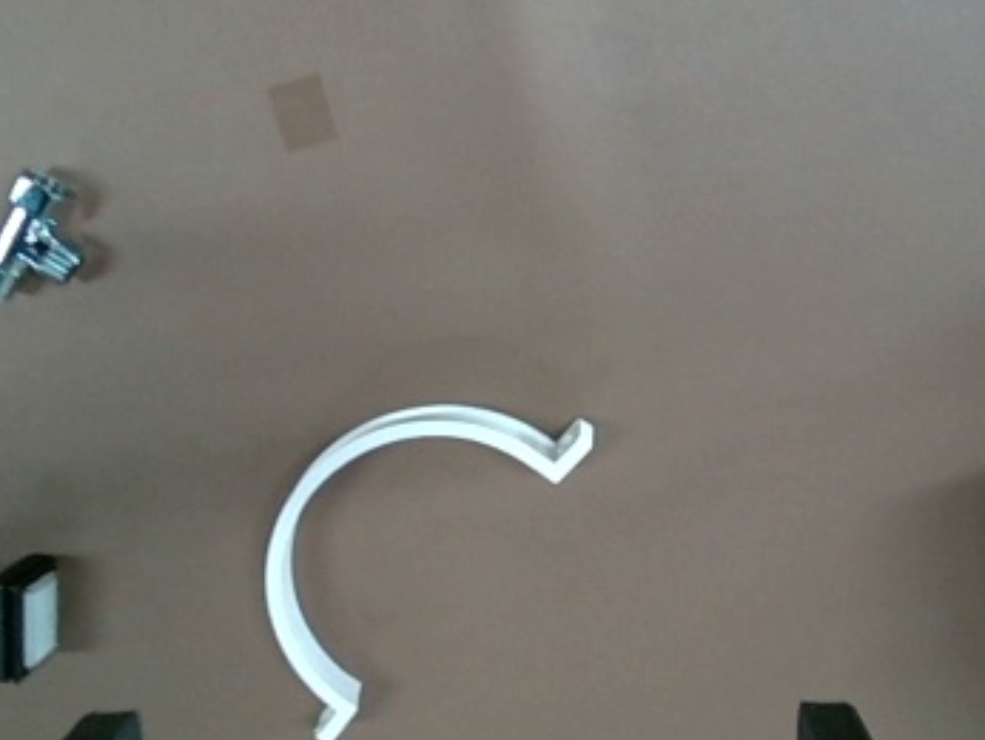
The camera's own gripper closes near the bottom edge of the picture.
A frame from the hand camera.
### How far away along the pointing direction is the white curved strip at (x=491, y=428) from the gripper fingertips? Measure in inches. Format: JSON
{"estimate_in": 13.4}

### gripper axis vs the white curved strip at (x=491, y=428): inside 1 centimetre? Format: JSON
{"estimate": false}

